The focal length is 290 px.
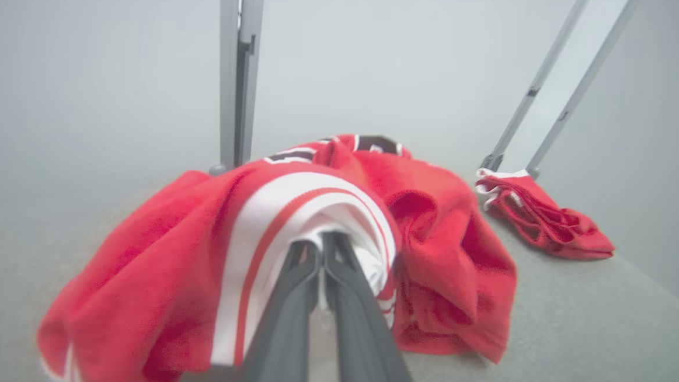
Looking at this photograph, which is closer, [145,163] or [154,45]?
[154,45]

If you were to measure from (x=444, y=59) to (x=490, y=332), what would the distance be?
0.746 metres

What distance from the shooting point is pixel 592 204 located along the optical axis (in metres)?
0.899

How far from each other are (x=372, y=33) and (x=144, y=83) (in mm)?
459

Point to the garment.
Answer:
[278, 217]

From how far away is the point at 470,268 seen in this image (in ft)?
0.494

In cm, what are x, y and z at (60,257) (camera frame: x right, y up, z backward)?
(-21.3, -5.1, -19.8)

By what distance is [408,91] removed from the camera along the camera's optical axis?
0.773 metres

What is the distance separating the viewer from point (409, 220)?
0.138 metres

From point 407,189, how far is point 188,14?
0.506m

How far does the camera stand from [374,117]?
764 mm

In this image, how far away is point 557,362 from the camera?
0.233m

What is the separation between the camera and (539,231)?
1.167 feet

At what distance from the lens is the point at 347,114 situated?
0.720 m

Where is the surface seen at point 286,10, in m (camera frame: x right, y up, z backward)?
(-0.096, 0.330, -0.531)

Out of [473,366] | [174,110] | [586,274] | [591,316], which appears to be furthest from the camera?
[174,110]

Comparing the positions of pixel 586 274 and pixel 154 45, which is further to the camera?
pixel 154 45

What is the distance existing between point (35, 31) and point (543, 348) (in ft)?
2.322
